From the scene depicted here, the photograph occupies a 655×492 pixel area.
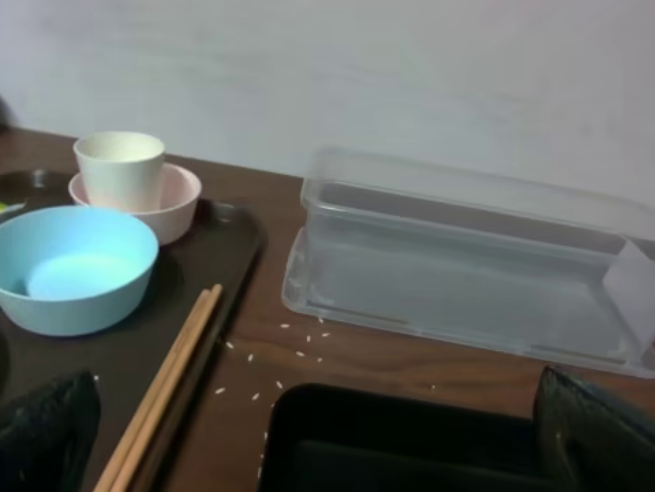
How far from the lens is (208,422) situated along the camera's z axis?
27.0 cm

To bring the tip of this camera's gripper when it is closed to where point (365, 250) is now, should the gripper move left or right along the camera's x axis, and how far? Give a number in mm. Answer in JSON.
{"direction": "right", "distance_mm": 33}

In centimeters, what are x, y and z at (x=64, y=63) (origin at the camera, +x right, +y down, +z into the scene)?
(-35.0, -24.3, 57.0)

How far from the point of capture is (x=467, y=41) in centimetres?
51.9

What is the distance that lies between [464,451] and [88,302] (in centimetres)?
25.7

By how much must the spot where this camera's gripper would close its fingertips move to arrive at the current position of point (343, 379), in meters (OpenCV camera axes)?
(0.015, 0.061, 0.224)

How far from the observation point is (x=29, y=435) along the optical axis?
0.232 ft

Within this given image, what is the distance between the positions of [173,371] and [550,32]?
528 millimetres

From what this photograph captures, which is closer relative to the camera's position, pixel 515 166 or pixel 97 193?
pixel 97 193

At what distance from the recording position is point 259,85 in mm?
563

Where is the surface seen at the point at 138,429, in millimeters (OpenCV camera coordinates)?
(-109, 106, 250)

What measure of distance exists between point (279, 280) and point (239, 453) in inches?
6.80

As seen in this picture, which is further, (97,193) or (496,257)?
(97,193)

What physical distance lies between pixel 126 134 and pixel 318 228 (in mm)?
220

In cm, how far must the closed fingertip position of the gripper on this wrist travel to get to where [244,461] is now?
18.8

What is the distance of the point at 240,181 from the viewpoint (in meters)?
0.575

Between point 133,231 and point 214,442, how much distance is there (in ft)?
0.608

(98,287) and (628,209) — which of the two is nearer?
(98,287)

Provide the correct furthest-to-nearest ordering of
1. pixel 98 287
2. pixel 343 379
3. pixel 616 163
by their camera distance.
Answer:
pixel 616 163
pixel 98 287
pixel 343 379

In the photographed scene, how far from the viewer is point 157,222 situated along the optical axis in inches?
15.25

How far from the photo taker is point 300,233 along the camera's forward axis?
47.4 centimetres

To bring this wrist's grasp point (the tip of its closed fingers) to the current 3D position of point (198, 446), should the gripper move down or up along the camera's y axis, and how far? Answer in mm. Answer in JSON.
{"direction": "down", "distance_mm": 83}

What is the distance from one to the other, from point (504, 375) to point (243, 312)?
212 millimetres

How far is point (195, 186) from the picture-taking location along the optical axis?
0.438 m

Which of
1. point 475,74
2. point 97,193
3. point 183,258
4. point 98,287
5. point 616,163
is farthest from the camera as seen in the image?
point 616,163

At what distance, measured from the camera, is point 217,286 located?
0.369 m

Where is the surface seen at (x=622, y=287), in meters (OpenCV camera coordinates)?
(0.265, 0.037, 0.406)
